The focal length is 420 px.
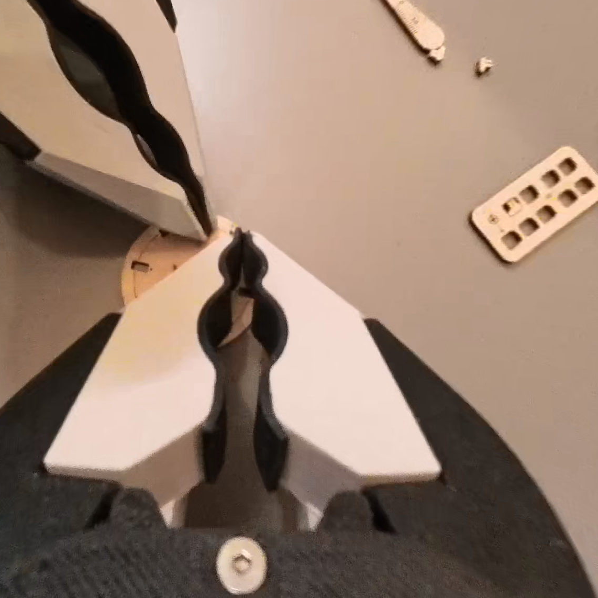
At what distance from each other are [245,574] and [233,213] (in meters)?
0.126

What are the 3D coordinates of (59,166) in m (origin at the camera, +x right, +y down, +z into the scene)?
(-0.064, -0.036, 0.102)

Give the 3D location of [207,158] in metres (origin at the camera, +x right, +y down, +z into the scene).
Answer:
(-0.038, -0.057, 0.160)

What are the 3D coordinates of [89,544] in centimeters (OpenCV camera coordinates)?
(-2.6, 3.0, 5.1)

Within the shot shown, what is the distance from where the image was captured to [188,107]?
0.126 metres

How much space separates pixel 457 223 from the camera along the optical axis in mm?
174

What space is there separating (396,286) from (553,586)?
116 mm

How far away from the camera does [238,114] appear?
0.541 ft

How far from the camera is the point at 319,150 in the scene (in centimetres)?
16.8

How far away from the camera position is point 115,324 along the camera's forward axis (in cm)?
8.8

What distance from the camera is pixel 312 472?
0.072 meters

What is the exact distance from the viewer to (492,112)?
0.183m

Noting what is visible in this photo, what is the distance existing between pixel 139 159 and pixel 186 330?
60 mm

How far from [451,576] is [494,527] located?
0.042 feet

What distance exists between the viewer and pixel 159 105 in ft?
0.387

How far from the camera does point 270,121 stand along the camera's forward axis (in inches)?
6.56
